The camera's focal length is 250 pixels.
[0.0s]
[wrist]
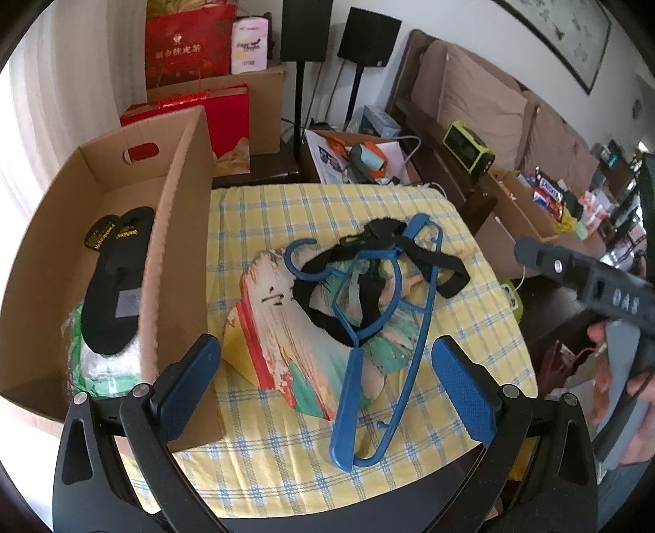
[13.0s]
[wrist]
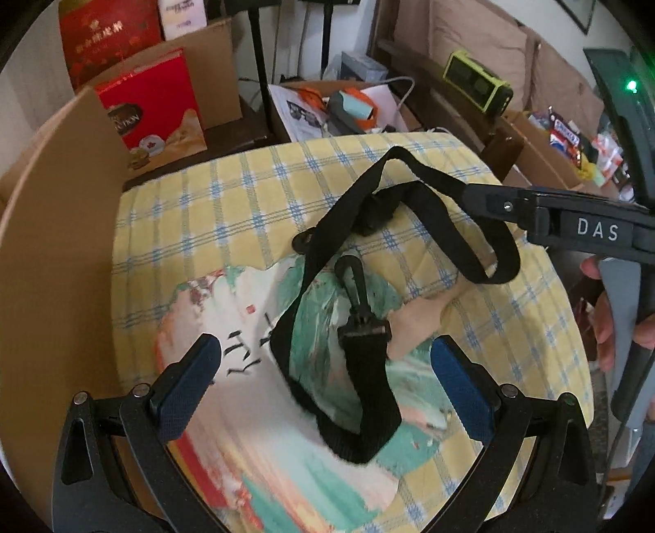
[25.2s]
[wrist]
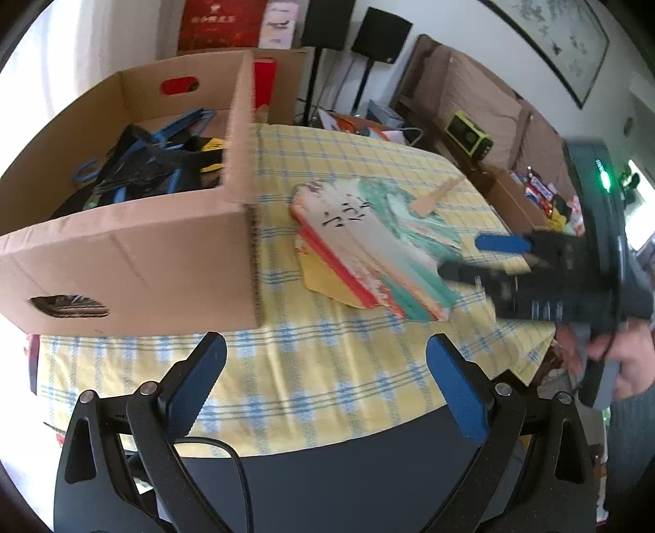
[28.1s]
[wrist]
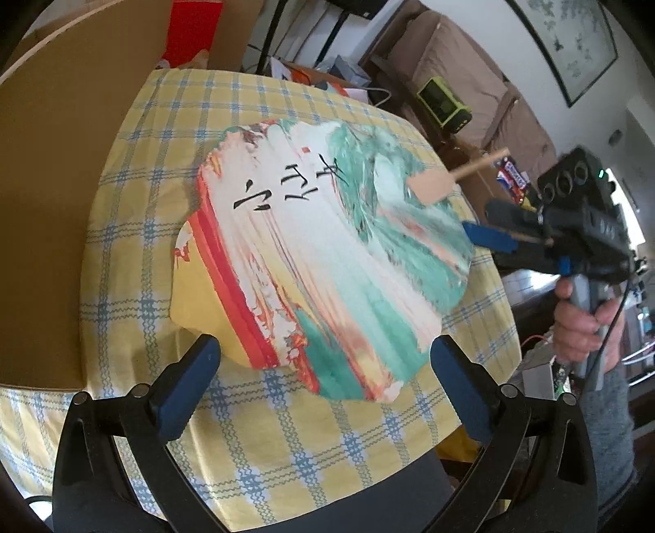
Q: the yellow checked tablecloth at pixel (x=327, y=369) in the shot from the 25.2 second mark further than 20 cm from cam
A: No
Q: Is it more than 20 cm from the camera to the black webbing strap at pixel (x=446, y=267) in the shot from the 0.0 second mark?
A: Yes
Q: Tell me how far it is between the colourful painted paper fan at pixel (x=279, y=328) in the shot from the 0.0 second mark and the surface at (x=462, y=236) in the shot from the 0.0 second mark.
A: 31.0 cm
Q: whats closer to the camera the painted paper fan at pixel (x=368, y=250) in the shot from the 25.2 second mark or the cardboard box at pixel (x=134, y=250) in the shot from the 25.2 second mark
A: The cardboard box
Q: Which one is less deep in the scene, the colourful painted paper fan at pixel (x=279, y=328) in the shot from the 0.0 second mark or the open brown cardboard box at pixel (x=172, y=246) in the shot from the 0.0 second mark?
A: The open brown cardboard box
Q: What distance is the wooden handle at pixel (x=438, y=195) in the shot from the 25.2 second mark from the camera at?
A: 32.5 cm
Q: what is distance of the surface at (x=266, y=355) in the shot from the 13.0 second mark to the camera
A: 13.9 cm
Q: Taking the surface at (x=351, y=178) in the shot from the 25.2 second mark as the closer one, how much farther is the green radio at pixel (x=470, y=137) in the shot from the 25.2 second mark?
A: 25.6 cm
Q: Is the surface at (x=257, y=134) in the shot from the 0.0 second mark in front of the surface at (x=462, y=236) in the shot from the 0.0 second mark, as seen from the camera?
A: No
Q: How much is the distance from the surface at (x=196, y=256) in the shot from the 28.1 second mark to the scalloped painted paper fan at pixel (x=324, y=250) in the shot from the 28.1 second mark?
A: 7.1 cm
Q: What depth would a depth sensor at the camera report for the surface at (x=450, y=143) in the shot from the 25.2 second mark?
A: 62.3 cm
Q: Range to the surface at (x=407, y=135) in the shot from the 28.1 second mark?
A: 31.7 cm
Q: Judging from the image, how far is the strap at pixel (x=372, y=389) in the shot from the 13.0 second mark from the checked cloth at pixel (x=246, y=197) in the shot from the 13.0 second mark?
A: 16.6 cm
